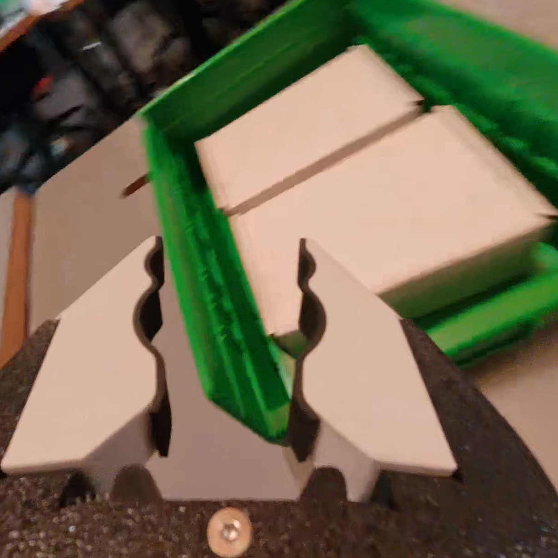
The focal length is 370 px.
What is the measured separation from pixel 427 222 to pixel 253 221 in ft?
0.37

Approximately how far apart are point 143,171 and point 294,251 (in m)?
0.31

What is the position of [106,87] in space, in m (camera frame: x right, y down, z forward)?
(-0.855, -0.945, 1.717)

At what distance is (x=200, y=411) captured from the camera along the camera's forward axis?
0.894 feet

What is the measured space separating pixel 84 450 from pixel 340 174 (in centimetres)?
23.6

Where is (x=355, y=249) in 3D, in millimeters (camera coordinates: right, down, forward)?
(44, -18, 229)

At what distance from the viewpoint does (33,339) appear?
0.262 feet

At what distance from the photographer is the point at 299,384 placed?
77 mm

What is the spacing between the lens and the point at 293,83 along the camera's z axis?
0.36 m

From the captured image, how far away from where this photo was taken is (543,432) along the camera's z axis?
205 millimetres

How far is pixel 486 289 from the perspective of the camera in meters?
0.24

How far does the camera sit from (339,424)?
70 mm

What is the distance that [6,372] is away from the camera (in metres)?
0.07

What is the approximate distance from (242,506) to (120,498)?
0.065 ft

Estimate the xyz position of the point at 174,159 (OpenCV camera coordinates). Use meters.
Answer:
(-0.096, -0.108, 0.323)

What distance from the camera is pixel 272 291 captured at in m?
0.23
